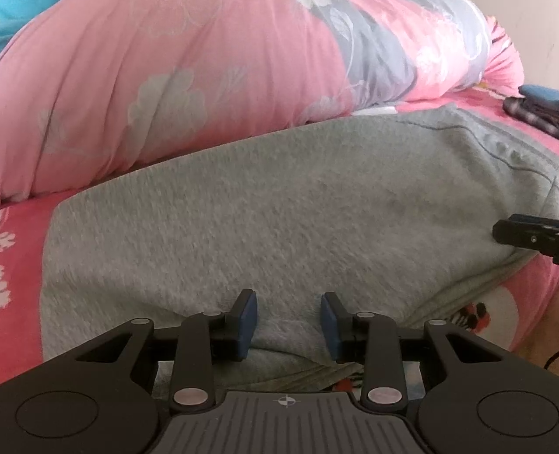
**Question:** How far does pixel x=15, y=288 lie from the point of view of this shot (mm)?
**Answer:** Around 179 mm.

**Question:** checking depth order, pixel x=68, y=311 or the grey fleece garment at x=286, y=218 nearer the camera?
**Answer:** Pixel x=68, y=311.

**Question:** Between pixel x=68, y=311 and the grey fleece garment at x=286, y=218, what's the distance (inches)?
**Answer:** Around 5.8 in.

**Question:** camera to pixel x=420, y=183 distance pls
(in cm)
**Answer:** Around 24.7 cm.

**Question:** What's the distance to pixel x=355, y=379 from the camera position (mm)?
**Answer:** Around 138 mm.

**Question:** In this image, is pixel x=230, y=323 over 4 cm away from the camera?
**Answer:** Yep.

